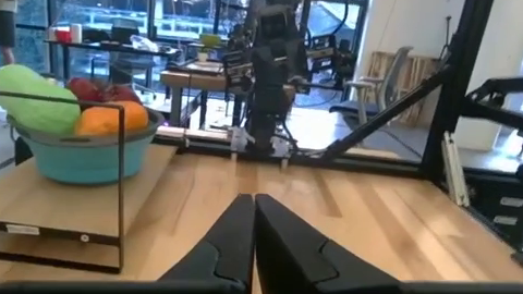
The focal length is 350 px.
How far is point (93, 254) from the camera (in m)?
0.394
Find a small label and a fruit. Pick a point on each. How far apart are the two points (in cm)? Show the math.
Small label: pixel (21, 230), depth ~ 36.0 cm
Fruit: pixel (118, 92), depth ~ 50.7 cm
Gap in the image plane ~ 17.4 cm
Depth gap = 50.7 - 36.0 = 14.7 cm
Distance = sqrt(gap in the image plane**2 + depth gap**2) = sqrt(17.4**2 + 14.7**2) = 22.8 cm
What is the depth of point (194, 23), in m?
4.244
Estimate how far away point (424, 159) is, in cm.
73.6
